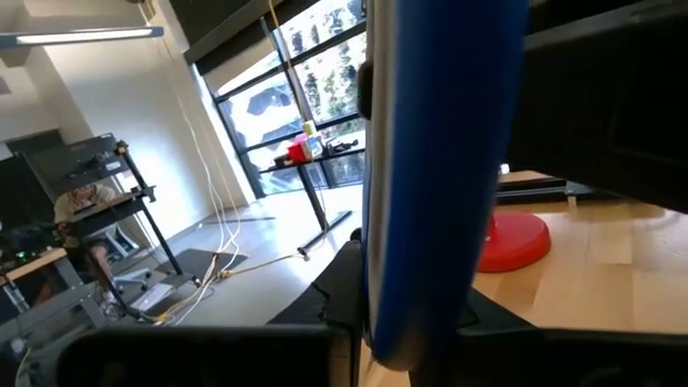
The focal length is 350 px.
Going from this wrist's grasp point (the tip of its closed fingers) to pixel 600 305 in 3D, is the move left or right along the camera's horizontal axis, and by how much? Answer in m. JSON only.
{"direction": "right", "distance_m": 0.272}

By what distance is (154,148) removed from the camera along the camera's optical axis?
4723mm

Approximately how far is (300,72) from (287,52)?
0.955 feet

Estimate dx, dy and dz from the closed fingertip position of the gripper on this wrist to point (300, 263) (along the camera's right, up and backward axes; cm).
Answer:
(-41.8, -56.4, -295.1)

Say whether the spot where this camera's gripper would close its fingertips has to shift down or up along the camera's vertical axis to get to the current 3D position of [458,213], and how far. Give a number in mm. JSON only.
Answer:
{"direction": "up", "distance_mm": 17}

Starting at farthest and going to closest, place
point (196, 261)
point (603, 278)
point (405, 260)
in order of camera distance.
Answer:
point (196, 261) → point (603, 278) → point (405, 260)

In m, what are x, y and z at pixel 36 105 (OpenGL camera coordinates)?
(-3.790, 1.118, -4.196)

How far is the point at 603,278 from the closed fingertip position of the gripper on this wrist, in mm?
440

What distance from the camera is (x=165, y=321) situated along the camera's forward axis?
2806 mm

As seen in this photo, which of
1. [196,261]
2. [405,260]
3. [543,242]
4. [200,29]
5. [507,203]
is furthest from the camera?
[200,29]

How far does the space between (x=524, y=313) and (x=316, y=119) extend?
13.824ft

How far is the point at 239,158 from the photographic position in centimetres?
546.3

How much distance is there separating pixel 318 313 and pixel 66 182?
3.443m

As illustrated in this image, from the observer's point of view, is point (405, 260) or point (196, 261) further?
point (196, 261)

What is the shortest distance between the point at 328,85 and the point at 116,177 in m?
2.422

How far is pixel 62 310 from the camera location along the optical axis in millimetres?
2674

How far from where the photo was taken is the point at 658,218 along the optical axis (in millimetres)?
487

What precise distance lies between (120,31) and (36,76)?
4.348ft

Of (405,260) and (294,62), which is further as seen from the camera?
(294,62)

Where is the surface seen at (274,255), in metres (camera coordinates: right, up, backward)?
(-0.712, -0.569, -3.430)

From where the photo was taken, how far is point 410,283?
5.6cm

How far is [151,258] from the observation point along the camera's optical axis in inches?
158.07

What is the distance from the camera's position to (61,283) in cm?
271.9

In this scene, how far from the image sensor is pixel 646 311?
356 mm

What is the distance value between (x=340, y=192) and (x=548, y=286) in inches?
160.07

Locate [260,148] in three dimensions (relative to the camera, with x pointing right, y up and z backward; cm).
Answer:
(-128.1, 72.4, -517.3)

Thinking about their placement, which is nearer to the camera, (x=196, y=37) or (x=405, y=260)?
(x=405, y=260)
